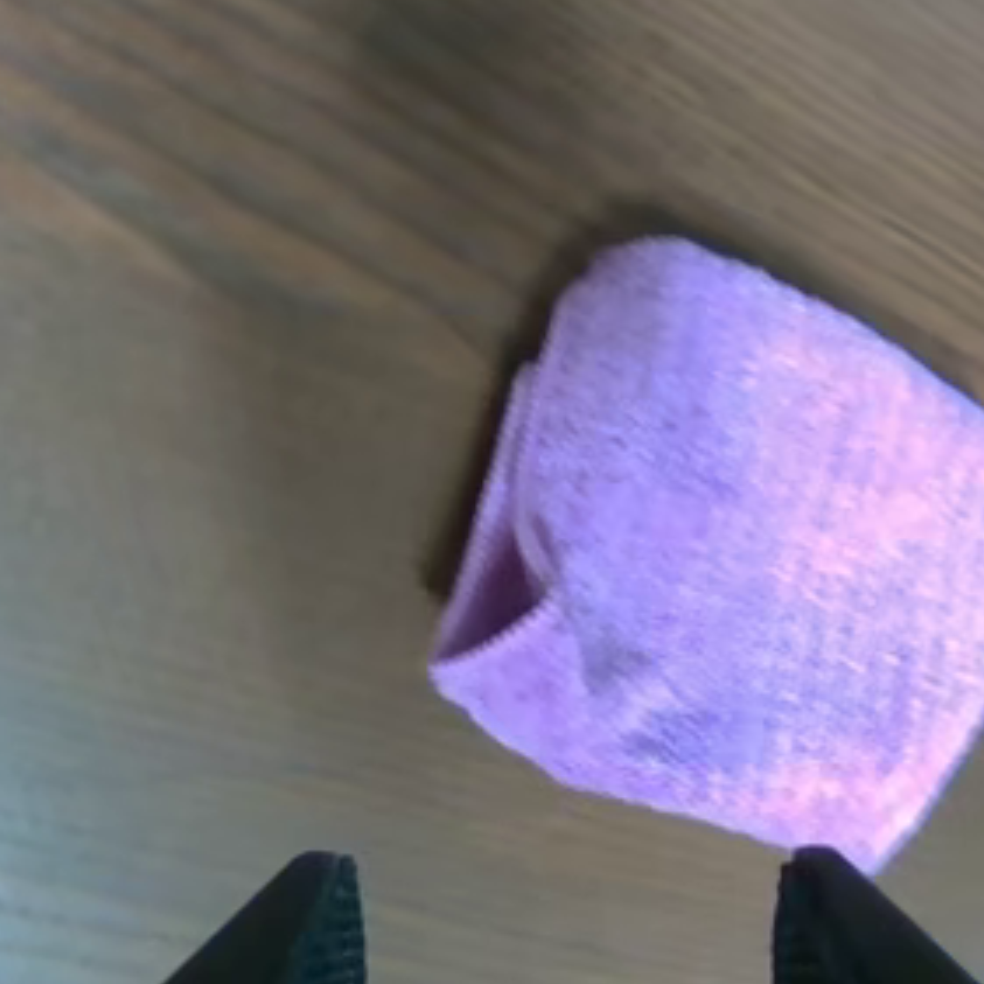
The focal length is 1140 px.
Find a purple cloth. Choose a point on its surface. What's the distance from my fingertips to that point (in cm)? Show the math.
Where the fingertips would meet: pixel (538, 902), depth: about 9.5 cm
Purple cloth: pixel (768, 516), depth: about 26.5 cm
Forward = object depth - fingertip depth = 26.5 - 9.5 = 17.0 cm
Right of the fingertips: about 5.2 cm
Down from the fingertips: about -3.0 cm
Total distance = sqrt(forward^2 + right^2 + down^2) = sqrt(17.0^2 + 5.2^2 + (-3.0)^2) = 18.0 cm
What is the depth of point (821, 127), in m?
0.32
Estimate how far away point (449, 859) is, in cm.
27.2
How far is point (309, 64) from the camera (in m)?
0.26
